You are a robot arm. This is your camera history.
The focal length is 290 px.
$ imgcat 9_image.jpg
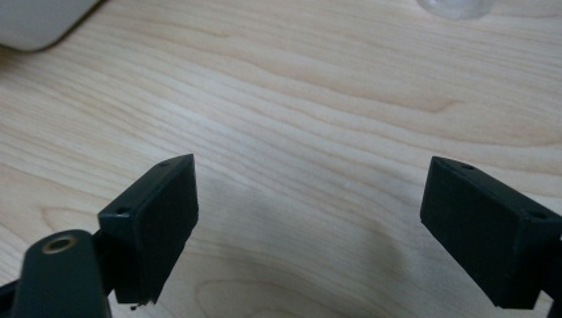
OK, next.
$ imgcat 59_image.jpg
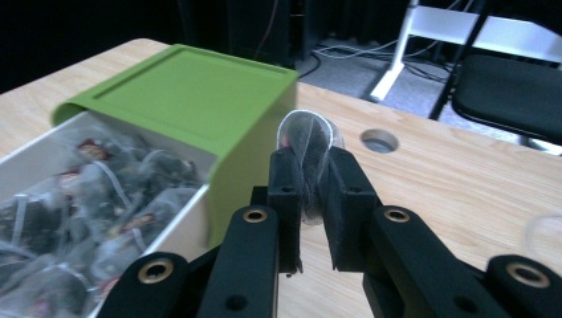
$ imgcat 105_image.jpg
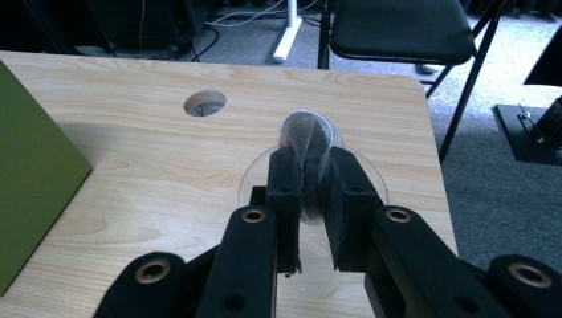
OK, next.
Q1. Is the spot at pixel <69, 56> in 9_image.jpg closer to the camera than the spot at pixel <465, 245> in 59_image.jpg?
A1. yes

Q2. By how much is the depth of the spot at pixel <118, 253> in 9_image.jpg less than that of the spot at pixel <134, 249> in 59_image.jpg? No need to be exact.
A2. 97 mm

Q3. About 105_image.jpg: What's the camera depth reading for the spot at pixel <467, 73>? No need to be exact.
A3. 1354 mm

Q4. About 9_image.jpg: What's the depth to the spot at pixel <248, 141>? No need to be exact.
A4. 137 mm

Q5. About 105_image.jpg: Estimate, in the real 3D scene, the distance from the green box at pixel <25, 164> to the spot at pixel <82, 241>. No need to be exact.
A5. 71 mm

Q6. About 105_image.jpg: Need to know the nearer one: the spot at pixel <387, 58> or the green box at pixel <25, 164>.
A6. the green box at pixel <25, 164>

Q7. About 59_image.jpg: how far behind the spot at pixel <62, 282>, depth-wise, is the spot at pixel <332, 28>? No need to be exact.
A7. 1963 mm

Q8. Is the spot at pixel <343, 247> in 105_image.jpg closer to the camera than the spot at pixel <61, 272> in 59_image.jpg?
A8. yes

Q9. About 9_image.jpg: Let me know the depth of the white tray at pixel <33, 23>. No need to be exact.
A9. 157 mm

